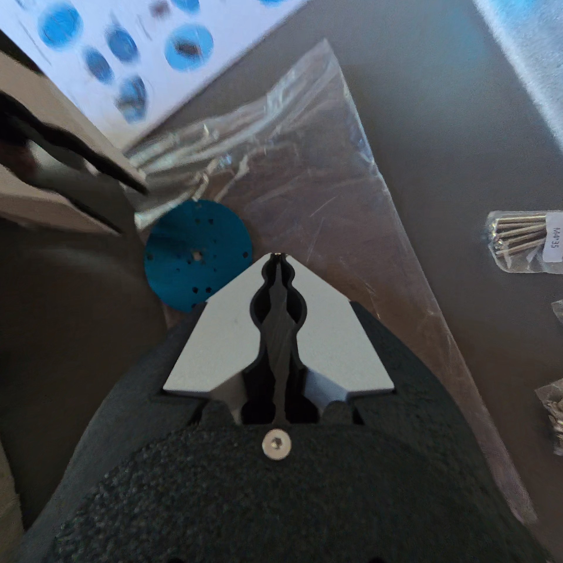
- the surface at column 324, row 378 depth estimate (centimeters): 6.7
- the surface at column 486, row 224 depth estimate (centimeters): 15.0
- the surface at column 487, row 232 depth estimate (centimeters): 14.9
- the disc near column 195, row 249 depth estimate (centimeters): 16.7
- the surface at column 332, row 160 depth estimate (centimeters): 16.6
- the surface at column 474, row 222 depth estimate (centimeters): 15.1
